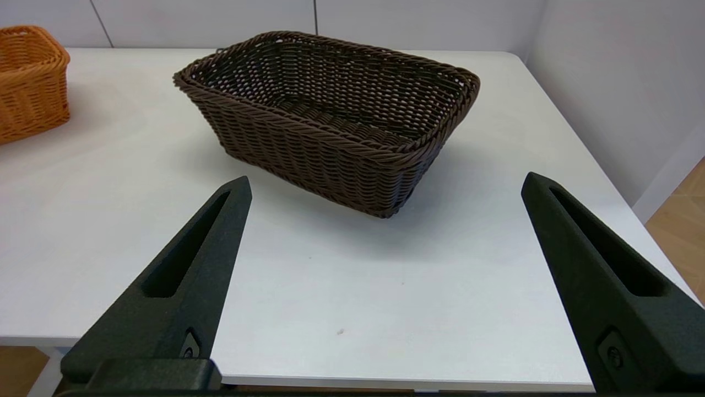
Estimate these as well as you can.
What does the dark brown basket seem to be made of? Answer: Woven wicker or rattan
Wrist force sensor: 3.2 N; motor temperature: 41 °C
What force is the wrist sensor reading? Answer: The wrist force sensor reads 3.2 N.
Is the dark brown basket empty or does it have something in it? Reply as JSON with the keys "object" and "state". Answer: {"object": "dark brown basket", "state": "empty"}
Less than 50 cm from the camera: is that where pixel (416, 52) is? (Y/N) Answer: N
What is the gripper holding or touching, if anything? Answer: The gripper isn't holding or touching anything.
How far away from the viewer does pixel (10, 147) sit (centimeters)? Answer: 45.1 cm
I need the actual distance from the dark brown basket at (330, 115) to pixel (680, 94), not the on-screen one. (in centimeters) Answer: 37.9 cm
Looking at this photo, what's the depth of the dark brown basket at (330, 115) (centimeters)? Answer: 48.8 cm
